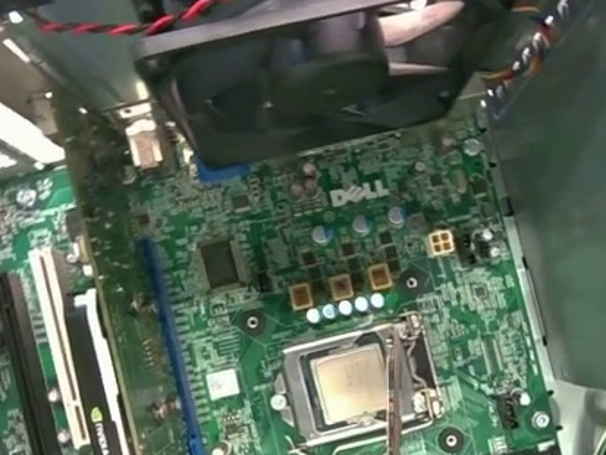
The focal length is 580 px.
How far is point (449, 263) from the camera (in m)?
0.273
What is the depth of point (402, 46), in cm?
18.1
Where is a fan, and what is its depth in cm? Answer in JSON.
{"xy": [352, 50], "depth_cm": 15.7}
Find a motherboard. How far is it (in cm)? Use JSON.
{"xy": [190, 326], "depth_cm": 26.3}
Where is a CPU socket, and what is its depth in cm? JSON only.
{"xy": [333, 377], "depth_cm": 26.1}
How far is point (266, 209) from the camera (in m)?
0.268
